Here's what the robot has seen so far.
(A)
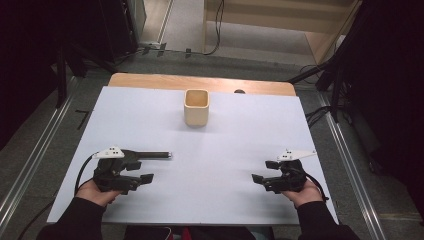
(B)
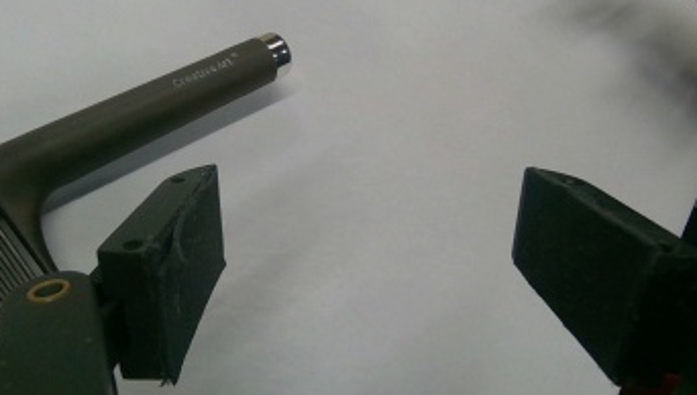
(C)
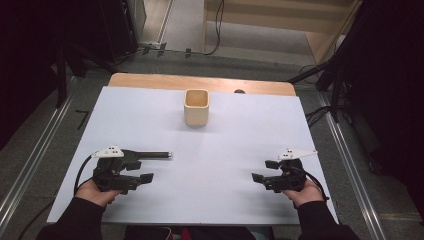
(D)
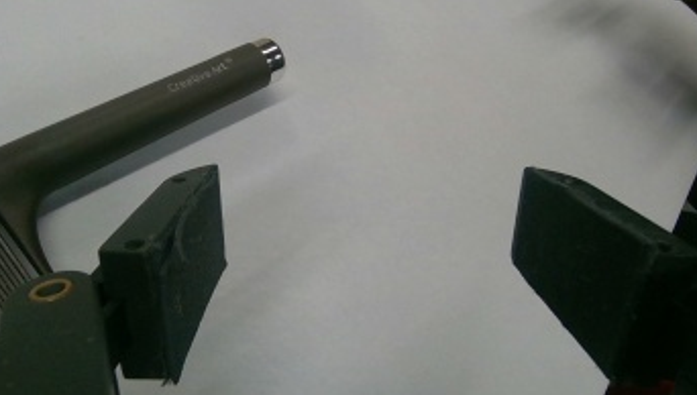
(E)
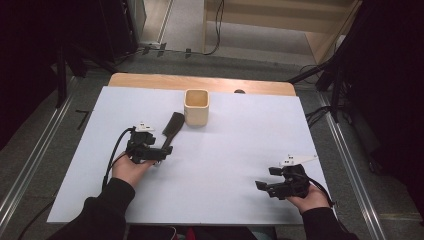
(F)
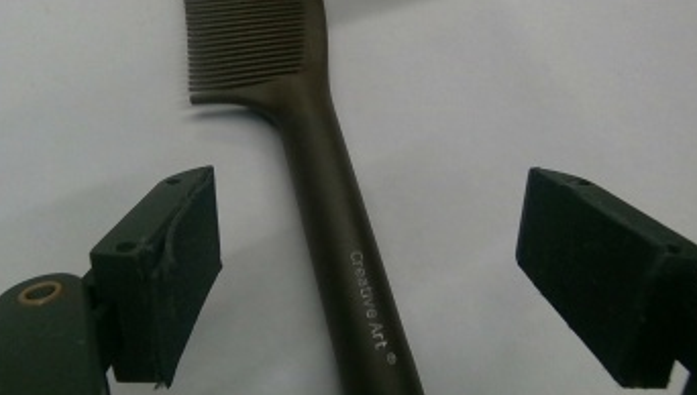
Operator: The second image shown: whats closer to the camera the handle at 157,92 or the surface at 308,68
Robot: handle at 157,92
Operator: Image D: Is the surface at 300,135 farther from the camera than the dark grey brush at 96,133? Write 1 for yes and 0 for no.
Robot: 1
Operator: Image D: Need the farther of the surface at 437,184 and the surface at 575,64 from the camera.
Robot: surface at 575,64
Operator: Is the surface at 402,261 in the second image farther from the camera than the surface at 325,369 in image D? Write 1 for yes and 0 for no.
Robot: 1
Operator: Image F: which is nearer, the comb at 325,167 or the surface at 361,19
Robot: comb at 325,167
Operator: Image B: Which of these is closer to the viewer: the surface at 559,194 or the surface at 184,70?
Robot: surface at 559,194
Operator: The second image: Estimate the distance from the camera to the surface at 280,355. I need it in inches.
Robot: 5.6
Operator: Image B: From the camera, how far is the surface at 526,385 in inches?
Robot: 6.9
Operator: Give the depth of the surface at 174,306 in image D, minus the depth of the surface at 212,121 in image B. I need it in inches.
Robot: -3.9
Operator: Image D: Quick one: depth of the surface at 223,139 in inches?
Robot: 6.8
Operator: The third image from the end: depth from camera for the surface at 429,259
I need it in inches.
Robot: 7.5
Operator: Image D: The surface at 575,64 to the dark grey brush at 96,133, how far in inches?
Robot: 12.5
